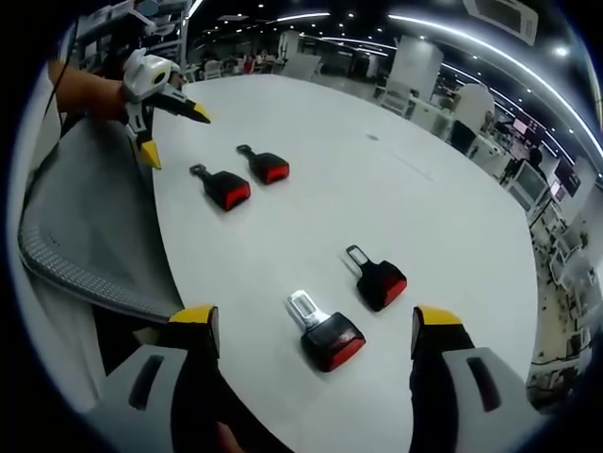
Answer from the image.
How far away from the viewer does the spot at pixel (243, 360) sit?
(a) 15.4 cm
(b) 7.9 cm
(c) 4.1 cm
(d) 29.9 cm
(a)
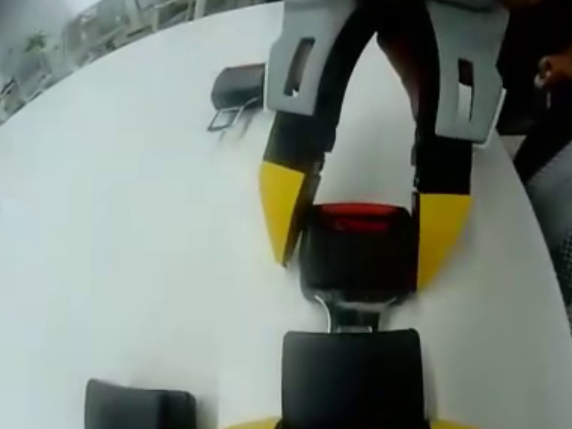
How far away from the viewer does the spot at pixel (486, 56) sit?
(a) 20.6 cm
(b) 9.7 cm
(b)
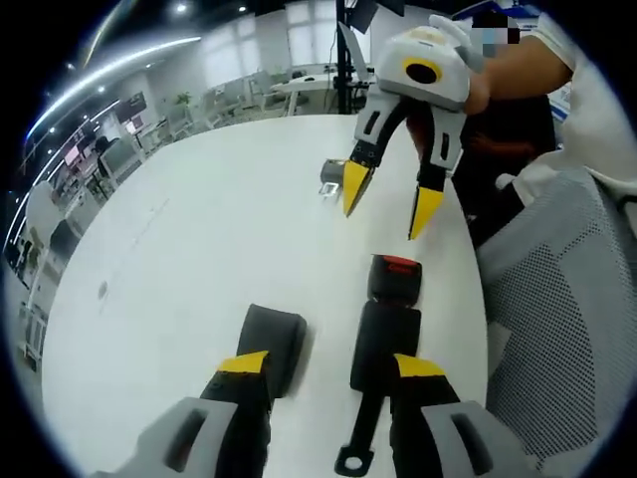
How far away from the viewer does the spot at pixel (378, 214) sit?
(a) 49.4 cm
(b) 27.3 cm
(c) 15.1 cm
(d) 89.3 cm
(b)
